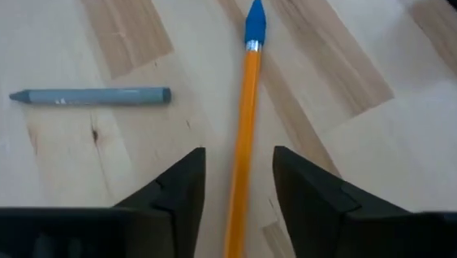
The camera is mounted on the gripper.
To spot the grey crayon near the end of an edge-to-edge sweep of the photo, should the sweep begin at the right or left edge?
Right
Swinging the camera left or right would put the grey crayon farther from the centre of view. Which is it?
Right
